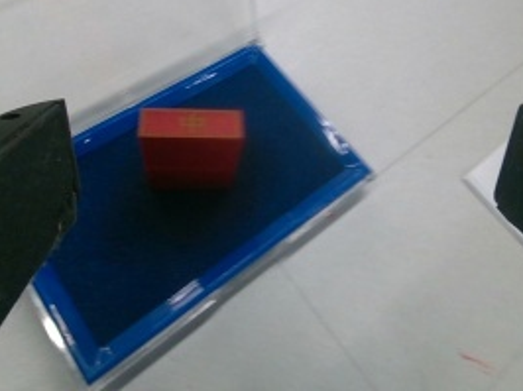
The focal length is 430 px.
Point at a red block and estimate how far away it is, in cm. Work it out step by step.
Pixel: (191, 148)
Edges: (140, 148), (242, 148)
Apparent size = 242 − 140 = 102 px
Actual size ≈ 3.4 cm
Distance from the camera = focal length × actual size / apparent size = 430 × 3.4 / 102 = 14.3 cm
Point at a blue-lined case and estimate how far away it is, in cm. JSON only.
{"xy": [205, 244], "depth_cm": 16.2}
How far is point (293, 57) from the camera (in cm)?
22.7
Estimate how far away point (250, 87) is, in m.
0.197
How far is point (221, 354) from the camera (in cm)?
15.9
